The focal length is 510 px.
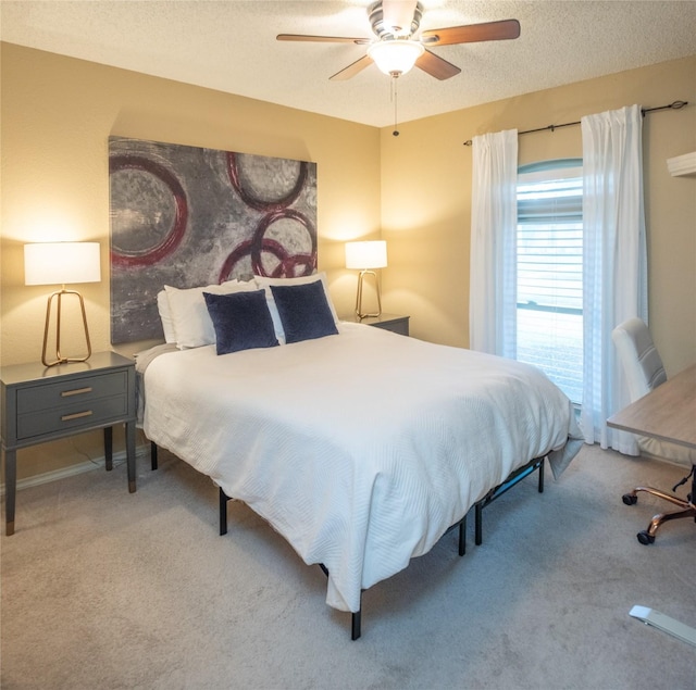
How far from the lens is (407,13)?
7.43ft

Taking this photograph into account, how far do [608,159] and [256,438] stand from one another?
302cm

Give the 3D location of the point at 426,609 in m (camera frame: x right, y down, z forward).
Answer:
(0.32, 1.07, 2.04)

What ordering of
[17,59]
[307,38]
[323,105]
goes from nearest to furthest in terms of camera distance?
[307,38]
[17,59]
[323,105]

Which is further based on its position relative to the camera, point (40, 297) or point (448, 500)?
point (40, 297)

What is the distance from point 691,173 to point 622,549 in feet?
7.30

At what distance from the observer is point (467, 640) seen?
1.87 meters

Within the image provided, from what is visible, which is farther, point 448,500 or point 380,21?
point 380,21

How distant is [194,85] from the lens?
3609 mm

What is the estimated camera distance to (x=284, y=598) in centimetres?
212

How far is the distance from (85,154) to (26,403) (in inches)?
62.9

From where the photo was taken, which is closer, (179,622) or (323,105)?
(179,622)

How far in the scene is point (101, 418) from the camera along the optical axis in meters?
2.91

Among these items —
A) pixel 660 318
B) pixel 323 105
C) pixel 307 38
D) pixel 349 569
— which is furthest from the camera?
pixel 323 105

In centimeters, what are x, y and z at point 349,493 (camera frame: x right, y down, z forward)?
(1, 54, 182)

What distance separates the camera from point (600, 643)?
6.06 ft

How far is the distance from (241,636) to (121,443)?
202cm

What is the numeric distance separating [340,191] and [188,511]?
3129 mm

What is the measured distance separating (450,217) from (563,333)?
4.66 feet

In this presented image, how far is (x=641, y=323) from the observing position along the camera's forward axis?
108 inches

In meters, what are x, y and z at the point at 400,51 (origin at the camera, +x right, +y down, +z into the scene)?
(0.24, -1.33, 2.29)

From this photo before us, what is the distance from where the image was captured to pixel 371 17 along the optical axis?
2461 millimetres

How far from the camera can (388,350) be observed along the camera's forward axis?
322cm
